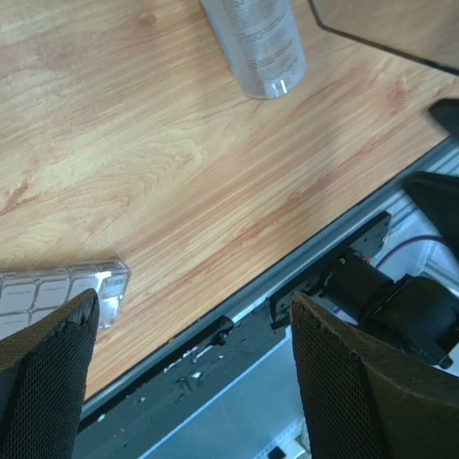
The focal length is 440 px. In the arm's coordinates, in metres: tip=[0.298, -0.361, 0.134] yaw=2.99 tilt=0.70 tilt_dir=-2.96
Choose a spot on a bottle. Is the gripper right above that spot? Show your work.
Bottle: at (253, 24)
Going straight down, the gripper lands at: (49, 167)
Offset right in the image ≈ 0.102 m
Offset up in the image ≈ 0.061 m
Image right, in the arm's axes = (cos(yaw), sin(yaw)) = (cos(2.99), sin(2.99)) = (-0.989, 0.151)
Image up, in the arm's axes = (-sin(yaw), cos(yaw)) = (-0.151, -0.989)
Move = offset right · image right + offset up · image up = 0.102 · (-0.989, 0.151) + 0.061 · (-0.151, -0.989) = (-0.110, -0.045) m
Target = tip + move = (0.298, -0.361) + (-0.110, -0.045) = (0.188, -0.406) m
Distance to move = √((-0.110)² + (-0.045)²) = 0.119 m
Lined up (within 0.02 m)? 0.119 ≥ 0.02, so no
